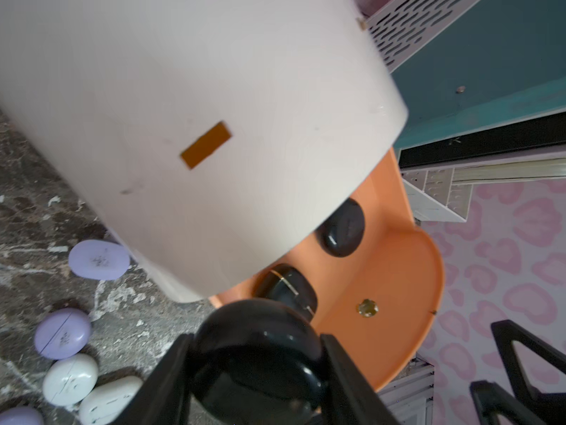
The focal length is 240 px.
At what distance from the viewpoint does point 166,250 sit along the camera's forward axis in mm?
112

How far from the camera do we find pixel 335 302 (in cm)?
22.1

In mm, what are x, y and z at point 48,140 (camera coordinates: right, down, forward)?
(-107, -31, 97)

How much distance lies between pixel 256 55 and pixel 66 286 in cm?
31.3

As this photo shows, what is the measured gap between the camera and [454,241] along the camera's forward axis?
25.32 inches

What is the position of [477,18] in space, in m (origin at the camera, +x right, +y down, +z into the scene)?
(0.211, -0.199, 0.287)

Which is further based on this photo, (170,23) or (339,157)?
(339,157)

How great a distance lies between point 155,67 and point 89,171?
0.054 m

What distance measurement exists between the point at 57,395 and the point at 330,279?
0.310 metres

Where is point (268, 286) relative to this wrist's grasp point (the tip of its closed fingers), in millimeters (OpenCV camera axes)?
(0, -1, 73)

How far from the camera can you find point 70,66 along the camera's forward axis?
8.2cm

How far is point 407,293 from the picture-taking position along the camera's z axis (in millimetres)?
210

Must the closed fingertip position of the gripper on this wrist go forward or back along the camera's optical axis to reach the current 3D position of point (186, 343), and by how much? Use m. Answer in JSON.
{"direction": "back", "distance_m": 0.021}

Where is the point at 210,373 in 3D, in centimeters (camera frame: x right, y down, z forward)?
(-2.2, 4.4, 6.8)

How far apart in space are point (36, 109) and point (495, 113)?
34.5 cm

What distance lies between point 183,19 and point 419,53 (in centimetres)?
35.9

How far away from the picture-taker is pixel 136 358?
0.286 meters

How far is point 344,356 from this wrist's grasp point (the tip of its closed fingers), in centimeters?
3.7

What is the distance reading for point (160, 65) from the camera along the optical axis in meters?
0.086

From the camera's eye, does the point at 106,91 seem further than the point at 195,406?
Yes

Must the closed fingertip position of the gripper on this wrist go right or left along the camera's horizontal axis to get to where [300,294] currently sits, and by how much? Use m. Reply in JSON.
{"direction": "right", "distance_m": 0.023}

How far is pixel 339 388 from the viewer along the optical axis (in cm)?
6.5

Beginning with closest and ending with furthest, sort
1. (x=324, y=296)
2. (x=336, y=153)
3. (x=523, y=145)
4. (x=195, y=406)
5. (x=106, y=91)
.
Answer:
1. (x=195, y=406)
2. (x=106, y=91)
3. (x=336, y=153)
4. (x=324, y=296)
5. (x=523, y=145)

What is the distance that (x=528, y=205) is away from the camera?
0.542 meters

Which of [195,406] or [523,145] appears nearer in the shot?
[195,406]

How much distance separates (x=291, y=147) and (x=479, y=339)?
0.719 metres

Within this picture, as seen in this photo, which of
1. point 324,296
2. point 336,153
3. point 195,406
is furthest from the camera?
point 324,296
